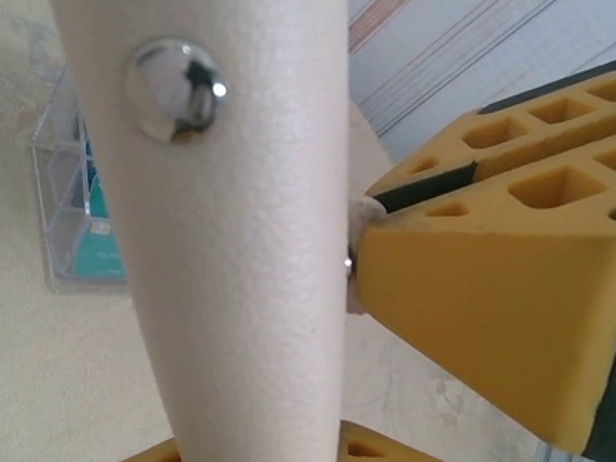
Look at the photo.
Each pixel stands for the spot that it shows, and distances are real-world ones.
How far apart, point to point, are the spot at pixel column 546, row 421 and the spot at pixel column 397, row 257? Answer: ~3.0 cm
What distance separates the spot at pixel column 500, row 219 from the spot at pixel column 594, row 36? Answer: The distance is about 63.1 cm.
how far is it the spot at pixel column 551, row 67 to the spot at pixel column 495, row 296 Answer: About 63.8 cm apart.
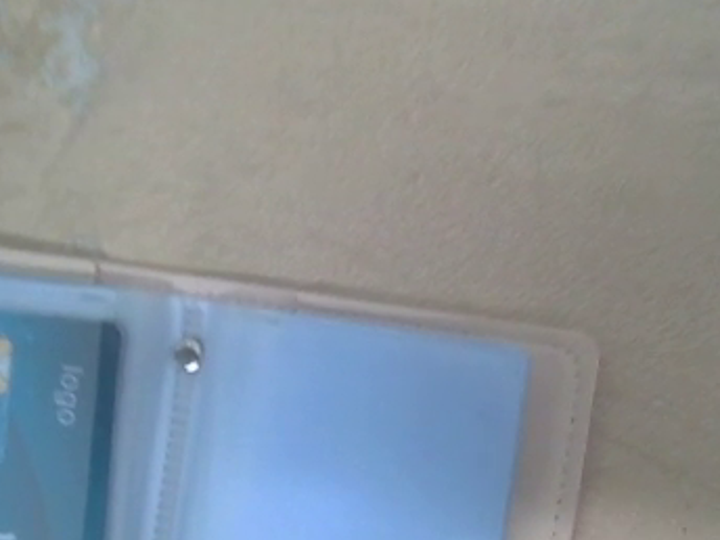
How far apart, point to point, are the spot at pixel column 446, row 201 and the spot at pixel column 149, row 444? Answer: ~7.5 cm
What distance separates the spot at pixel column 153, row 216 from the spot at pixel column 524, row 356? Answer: The distance is about 8.1 cm.
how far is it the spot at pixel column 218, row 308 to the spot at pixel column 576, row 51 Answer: About 8.5 cm apart.
